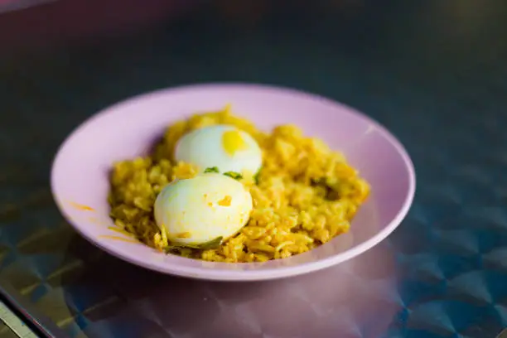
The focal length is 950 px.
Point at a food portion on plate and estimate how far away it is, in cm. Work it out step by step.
Pixel: (234, 190)
Endpoints: (112, 190), (368, 190)
Size in the image = 368 - 112 = 256 px
Physical size ≈ 14.9 cm
Distance from the camera = focal length × physical size / size in the image = 950 × 14.9 / 256 = 55.3 cm
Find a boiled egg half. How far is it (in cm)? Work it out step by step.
Pixel: (202, 210)
Endpoints: (155, 218), (251, 200)
Size in the image = √((251 - 155)² + (218 - 200)²) = 98 px
Physical size ≈ 5.4 cm
Distance from the camera = focal length × physical size / size in the image = 950 × 5.4 / 98 = 52.3 cm
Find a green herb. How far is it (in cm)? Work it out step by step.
Pixel: (195, 246)
Endpoints: (164, 249), (221, 242)
Size in the image = √((221 - 164)² + (249 - 242)²) = 57 px
Physical size ≈ 3.1 cm
Distance from the camera = focal length × physical size / size in the image = 950 × 3.1 / 57 = 51.7 cm
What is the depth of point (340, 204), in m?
0.554
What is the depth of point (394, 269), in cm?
54.5
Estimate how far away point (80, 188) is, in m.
0.553
